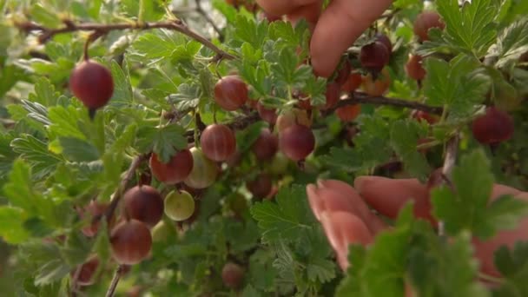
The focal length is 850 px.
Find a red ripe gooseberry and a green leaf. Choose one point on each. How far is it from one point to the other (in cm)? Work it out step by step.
Red ripe gooseberry: pixel (92, 84), depth: about 32.4 cm
Green leaf: pixel (451, 86), depth: about 36.3 cm
Gap in the image plane: about 14.5 cm
Depth gap = 36.3 - 32.4 = 3.9 cm
Straight-line distance = sqrt(gap in the image plane^2 + depth gap^2) = sqrt(14.5^2 + 3.9^2) = 15.0 cm
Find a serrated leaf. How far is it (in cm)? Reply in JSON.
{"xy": [475, 201], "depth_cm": 29.2}
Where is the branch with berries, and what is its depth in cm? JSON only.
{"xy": [121, 27], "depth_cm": 33.8}
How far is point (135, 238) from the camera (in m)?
0.332
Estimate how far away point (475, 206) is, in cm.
29.2
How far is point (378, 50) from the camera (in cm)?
40.2
